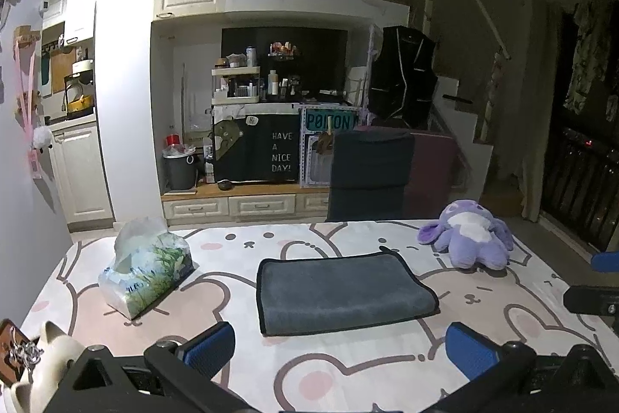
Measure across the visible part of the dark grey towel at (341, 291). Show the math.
True size ~ 30.9 cm
Edges: (256, 300), (423, 283)
Apparent size = sqrt((423 - 256)**2 + (300 - 283)**2) = 168 px
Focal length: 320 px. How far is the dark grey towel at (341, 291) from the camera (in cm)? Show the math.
Depth = focal length * true size / apparent size = 320 * 30.9 / 168 = 58.9 cm
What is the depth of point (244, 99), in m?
1.95
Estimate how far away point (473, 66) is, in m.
2.05
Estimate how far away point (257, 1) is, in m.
1.48
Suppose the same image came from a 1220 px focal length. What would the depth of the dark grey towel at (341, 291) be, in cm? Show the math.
Depth = focal length * true size / apparent size = 1220 * 30.9 / 168 = 224.4 cm
